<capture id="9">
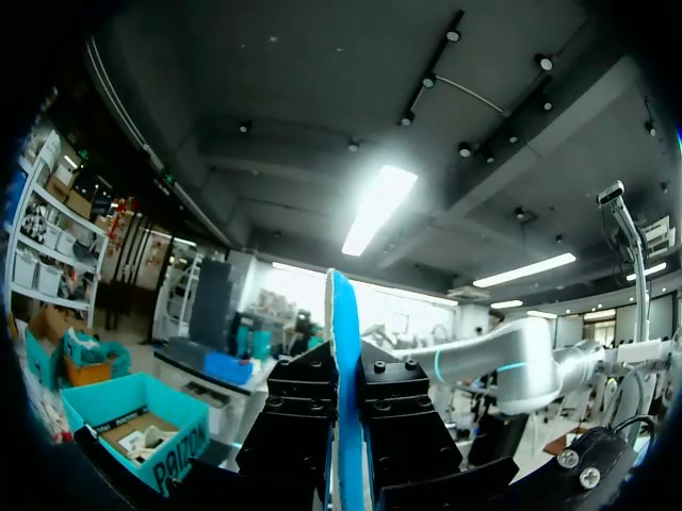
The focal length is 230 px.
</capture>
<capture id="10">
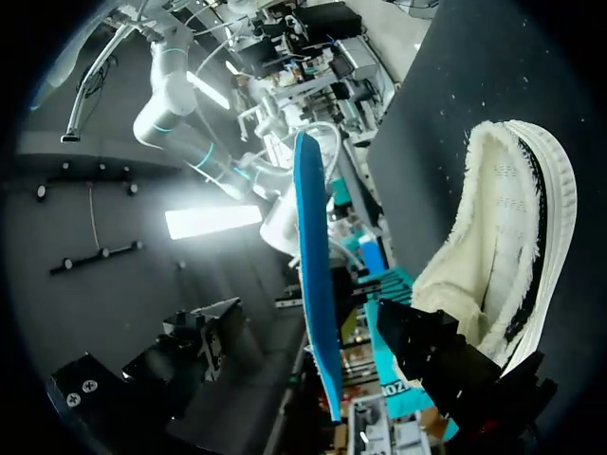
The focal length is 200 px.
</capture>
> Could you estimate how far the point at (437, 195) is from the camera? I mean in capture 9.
Somewhere near 8 ft.
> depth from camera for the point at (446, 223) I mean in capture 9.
Somewhere near 9 ft.
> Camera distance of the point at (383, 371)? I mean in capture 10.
The camera is 1 ft from the point at (383, 371).
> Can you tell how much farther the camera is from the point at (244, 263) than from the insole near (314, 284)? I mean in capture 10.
It's 12 ft deeper.
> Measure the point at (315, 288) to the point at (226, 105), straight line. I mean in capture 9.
approx 13 ft
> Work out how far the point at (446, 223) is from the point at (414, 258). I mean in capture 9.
Roughly 6 ft.
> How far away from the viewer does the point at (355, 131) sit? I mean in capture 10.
Estimated at 10 ft.
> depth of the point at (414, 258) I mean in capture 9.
I'd estimate 14 ft.
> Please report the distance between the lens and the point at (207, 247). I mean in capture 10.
Looks like 10 ft.
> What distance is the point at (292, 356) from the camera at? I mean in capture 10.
12 ft or so.
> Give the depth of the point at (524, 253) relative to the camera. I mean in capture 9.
About 9 ft from the camera.
